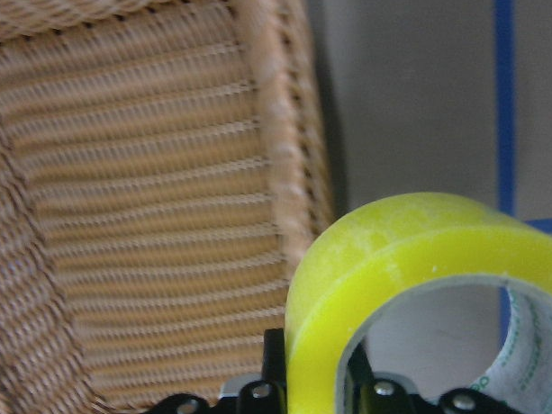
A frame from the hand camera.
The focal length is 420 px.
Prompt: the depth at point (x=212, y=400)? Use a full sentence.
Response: Along the camera's viewing axis, point (x=212, y=400) is 328 mm out.

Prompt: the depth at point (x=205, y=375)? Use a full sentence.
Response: Along the camera's viewing axis, point (x=205, y=375) is 321 mm out.

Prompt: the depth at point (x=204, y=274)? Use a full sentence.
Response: Along the camera's viewing axis, point (x=204, y=274) is 293 mm out.

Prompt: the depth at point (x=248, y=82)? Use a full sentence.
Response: Along the camera's viewing axis, point (x=248, y=82) is 248 mm out.

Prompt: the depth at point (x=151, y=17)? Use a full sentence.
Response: Along the camera's viewing axis, point (x=151, y=17) is 243 mm out.

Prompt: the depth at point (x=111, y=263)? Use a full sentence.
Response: Along the camera's viewing axis, point (x=111, y=263) is 299 mm out.

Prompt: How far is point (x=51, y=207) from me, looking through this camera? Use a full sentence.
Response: The range from the camera to point (x=51, y=207) is 290 mm.

